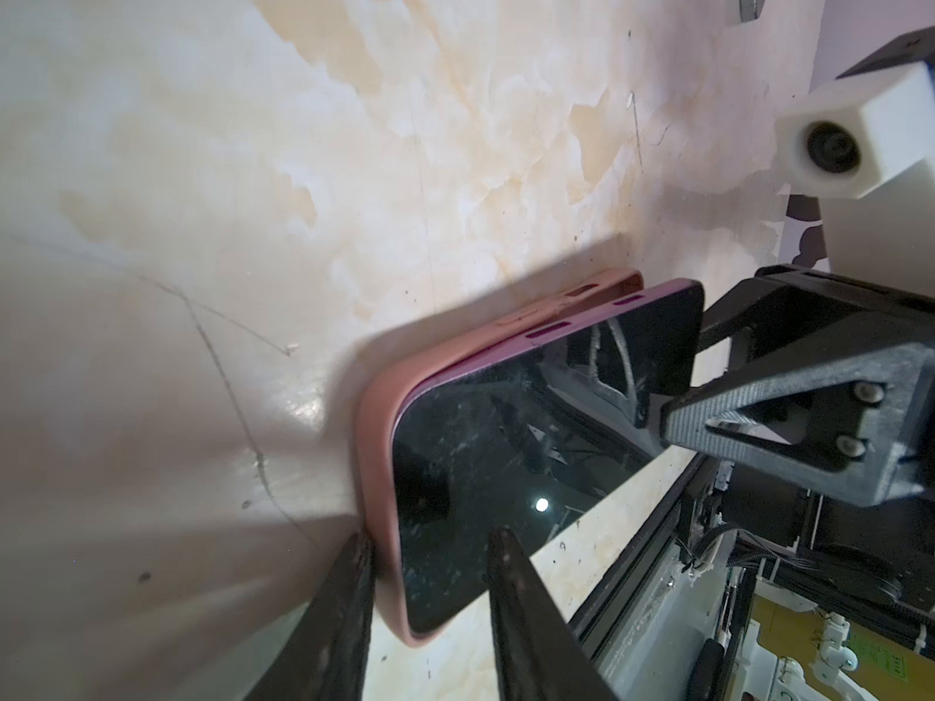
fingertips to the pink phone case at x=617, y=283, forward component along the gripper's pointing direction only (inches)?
Around 3.1 in to go.
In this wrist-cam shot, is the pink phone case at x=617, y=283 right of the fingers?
yes
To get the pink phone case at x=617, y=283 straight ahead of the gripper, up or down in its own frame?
Go up.
